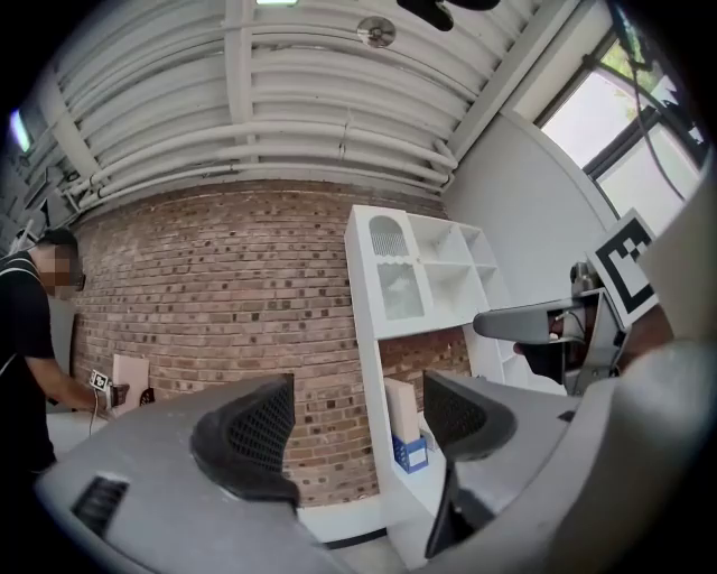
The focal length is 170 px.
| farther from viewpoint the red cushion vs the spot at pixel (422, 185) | Red cushion not found. |
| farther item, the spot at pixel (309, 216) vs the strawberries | Not in the image. |
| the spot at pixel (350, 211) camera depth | 48.7 inches. |
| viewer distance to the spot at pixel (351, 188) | 53.2 inches. |
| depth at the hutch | 29.3 inches. |
